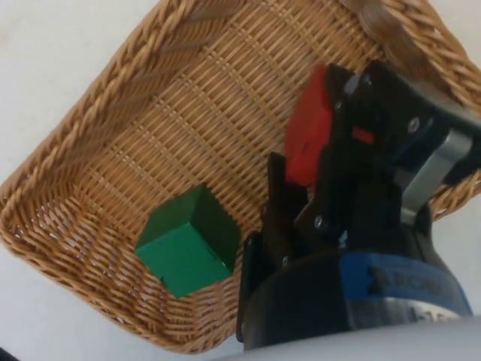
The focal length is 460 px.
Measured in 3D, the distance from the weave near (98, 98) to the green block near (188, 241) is 0.104 m.
